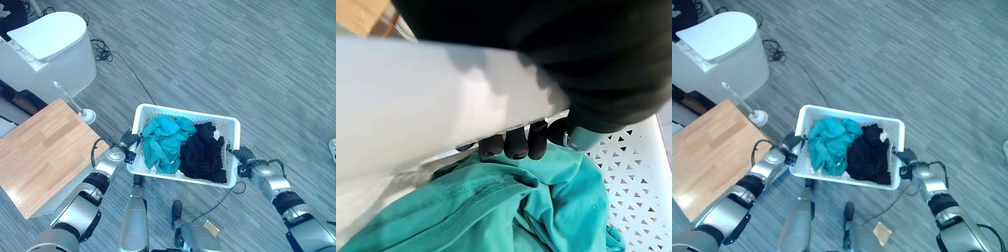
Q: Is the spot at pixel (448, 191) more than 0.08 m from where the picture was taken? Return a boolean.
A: True
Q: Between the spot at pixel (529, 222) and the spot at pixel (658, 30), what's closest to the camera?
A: spot at pixel (658, 30)
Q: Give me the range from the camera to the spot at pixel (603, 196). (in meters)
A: 0.176
